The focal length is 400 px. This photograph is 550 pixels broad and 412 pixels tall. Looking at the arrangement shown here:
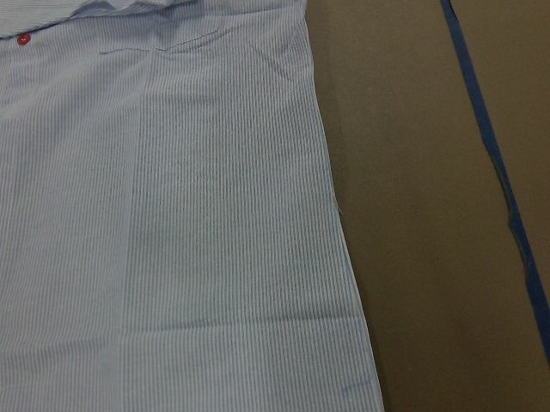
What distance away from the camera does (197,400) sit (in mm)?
251

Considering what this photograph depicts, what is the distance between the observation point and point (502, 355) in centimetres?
24.3

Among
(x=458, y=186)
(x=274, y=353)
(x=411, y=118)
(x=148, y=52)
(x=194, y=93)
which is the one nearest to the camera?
(x=274, y=353)

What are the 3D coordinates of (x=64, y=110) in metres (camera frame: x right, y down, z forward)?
(-0.181, -0.081, 0.340)

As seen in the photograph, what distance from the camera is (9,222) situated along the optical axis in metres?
0.305

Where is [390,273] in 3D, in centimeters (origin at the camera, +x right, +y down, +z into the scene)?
(7.7, 4.6, 26.7)

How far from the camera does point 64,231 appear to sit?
0.299 meters

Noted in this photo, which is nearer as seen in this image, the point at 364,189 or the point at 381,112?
the point at 364,189

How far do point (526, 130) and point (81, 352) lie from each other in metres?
0.353

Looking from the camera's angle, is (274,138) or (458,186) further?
(274,138)

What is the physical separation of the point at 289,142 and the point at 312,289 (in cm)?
11.4

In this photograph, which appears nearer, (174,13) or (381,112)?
(381,112)

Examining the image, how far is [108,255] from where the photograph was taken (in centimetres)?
28.9

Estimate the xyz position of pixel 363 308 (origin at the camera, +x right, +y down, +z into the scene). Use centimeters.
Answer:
(5.7, 6.8, 26.1)

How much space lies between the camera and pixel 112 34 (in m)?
0.368

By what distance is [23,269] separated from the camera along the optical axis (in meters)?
0.291

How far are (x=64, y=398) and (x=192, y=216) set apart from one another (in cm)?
14.5

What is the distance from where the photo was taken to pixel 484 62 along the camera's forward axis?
0.318 metres

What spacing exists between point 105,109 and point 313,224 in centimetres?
20.4

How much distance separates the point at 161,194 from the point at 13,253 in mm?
118

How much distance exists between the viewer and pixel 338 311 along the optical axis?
26.0cm

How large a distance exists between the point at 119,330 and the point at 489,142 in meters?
0.295

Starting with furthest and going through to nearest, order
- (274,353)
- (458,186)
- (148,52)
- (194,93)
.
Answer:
1. (148,52)
2. (194,93)
3. (458,186)
4. (274,353)
